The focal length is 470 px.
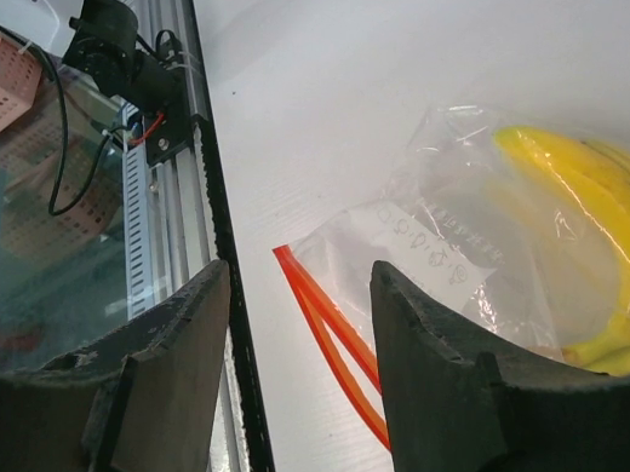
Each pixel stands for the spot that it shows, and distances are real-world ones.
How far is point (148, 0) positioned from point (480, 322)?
0.736 meters

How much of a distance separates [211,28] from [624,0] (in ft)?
1.545

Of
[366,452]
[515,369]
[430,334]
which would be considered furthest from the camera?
[366,452]

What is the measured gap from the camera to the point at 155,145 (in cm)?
58.0

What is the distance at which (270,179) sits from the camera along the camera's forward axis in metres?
0.477

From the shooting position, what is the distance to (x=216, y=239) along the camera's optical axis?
488 millimetres

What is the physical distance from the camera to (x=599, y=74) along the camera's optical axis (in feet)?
1.141

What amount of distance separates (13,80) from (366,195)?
0.694 m

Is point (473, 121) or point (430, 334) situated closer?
point (430, 334)

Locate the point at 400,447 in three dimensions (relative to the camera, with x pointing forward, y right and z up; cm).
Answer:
(10.6, 1.9, -4.7)

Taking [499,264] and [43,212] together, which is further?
[43,212]

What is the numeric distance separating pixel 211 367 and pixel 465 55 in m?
0.385

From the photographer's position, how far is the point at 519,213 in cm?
32.5

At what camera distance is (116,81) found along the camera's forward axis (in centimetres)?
53.1

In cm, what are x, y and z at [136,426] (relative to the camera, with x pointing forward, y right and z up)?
(6.4, -2.4, -2.6)

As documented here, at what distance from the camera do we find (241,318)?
44.3cm

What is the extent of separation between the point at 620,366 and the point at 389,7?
384mm

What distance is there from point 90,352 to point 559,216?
0.280 meters

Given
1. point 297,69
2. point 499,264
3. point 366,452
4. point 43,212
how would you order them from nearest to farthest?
point 499,264
point 366,452
point 297,69
point 43,212

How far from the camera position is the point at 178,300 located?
108mm

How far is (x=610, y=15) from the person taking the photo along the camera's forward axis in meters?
0.358

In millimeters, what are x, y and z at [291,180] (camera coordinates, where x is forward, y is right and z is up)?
(464, -23, 54)

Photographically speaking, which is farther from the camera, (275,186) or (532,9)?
(275,186)
